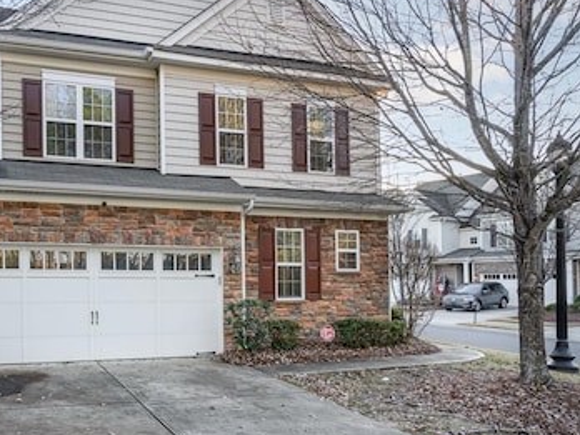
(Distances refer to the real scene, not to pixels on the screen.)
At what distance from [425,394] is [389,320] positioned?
4.80 metres

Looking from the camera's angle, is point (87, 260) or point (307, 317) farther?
point (307, 317)

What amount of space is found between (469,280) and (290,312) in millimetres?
26144

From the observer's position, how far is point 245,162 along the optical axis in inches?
548

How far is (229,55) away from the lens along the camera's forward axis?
1349 centimetres

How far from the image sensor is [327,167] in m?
14.9

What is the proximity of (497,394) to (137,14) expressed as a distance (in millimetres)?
9968

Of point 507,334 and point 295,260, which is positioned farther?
point 507,334

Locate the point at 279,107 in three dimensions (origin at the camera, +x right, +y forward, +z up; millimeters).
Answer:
(-257, 14332, 2486)

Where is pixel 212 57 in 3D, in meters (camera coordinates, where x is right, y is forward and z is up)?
(-1.64, 13.21, 3.38)

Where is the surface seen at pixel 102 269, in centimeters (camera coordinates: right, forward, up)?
(-343, 1152, -94)

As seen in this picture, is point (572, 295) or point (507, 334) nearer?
point (507, 334)

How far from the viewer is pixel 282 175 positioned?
1433cm

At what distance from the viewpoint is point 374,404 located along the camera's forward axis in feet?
30.2

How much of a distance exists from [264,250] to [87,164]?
404 centimetres

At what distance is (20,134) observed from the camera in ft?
39.5

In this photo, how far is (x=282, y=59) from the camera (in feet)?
42.0

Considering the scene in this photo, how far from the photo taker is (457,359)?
13.3m

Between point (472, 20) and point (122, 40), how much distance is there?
24.3 ft

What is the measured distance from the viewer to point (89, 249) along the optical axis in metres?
11.4

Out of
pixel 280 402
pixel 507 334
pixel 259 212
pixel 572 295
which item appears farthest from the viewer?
pixel 572 295

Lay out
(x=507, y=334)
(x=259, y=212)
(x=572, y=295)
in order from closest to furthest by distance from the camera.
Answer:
1. (x=259, y=212)
2. (x=507, y=334)
3. (x=572, y=295)

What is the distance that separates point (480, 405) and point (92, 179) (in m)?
7.34
